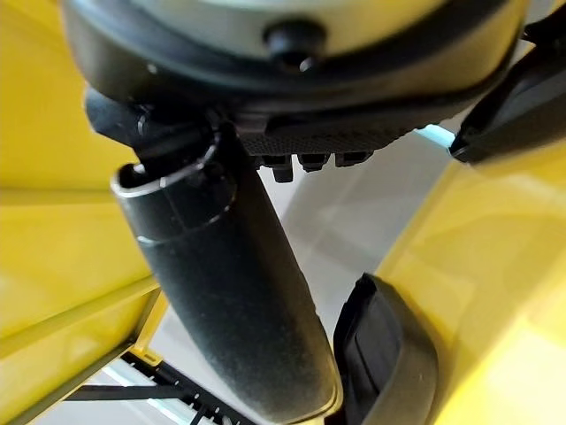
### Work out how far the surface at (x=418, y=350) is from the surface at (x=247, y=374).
17.6 centimetres

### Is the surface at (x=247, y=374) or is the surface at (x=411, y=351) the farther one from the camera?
the surface at (x=411, y=351)

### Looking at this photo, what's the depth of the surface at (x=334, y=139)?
6.9 centimetres

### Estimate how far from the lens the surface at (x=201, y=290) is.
6.2 centimetres

